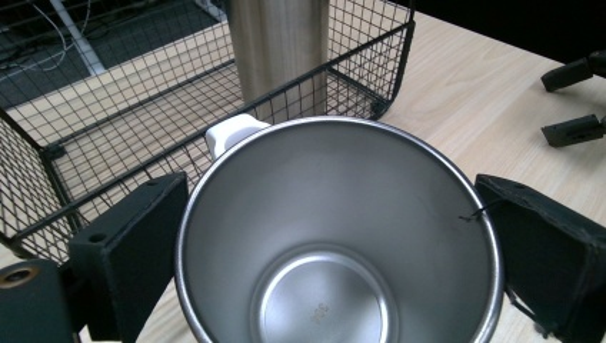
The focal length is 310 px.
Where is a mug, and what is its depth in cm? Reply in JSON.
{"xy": [336, 236], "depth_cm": 12.1}
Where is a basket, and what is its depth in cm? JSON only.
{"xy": [107, 120], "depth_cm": 35.1}
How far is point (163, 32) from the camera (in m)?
1.773
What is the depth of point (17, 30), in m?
1.694
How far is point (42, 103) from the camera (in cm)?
37.9
